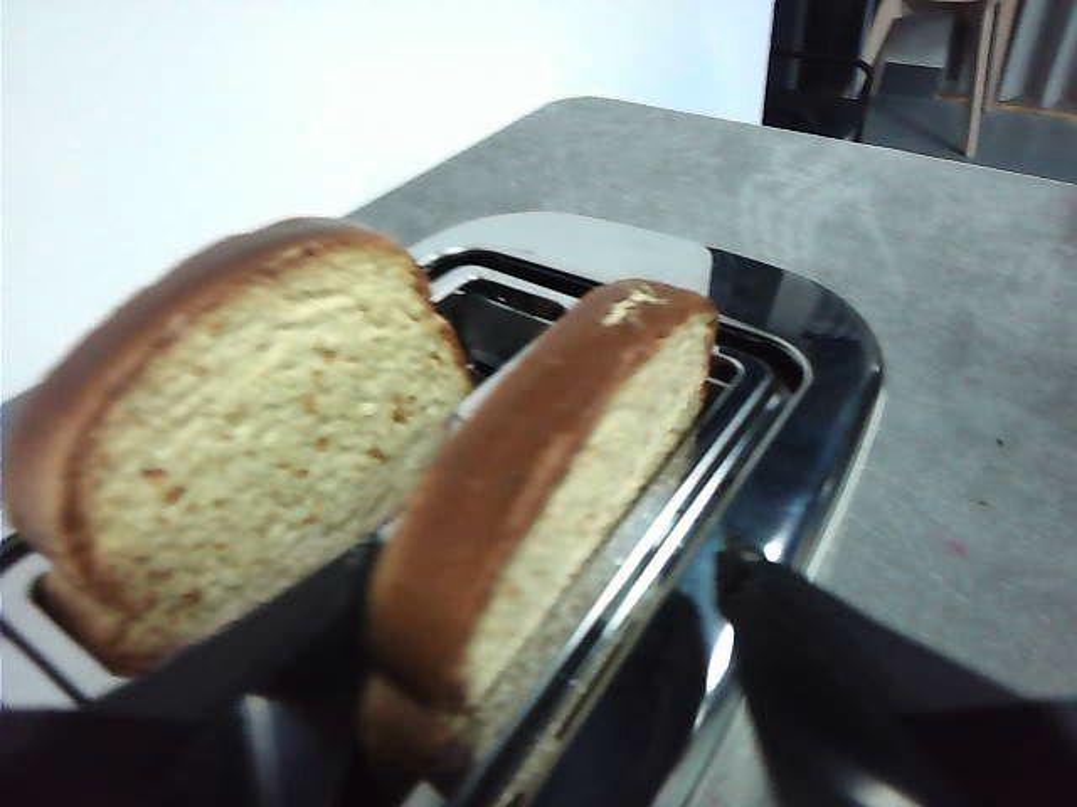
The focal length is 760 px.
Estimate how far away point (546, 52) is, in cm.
87.0
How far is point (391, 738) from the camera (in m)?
0.119
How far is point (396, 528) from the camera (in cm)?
11.7
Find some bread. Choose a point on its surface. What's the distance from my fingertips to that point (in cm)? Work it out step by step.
Where the fingertips would meet: at (550, 558), depth ≈ 13.3 cm
Bread: at (256, 411), depth ≈ 16.4 cm
Ahead = object depth − fingertip depth = 16.4 − 13.3 = 3.1 cm
Right of the fingertips ≈ -6.3 cm
Down from the fingertips ≈ -2.5 cm
Straight-line distance = √(ahead² + right² + down²) = √(3.1² + (-6.3)² + (-2.5)²) = 7.5 cm
